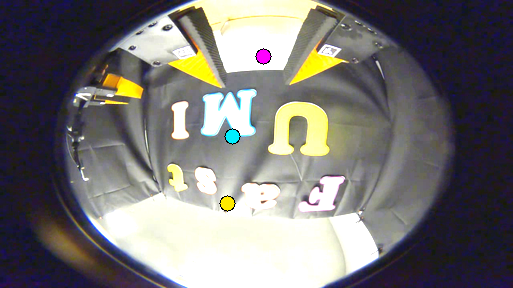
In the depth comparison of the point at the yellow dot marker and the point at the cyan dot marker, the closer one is the point at the cyan dot marker.
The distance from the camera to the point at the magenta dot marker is 17.4 in.
